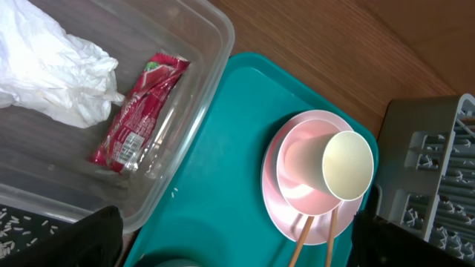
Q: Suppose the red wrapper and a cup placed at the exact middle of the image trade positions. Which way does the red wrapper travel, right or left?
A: right
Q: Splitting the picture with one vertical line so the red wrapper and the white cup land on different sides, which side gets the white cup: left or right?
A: right
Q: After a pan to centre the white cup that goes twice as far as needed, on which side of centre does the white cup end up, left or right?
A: left
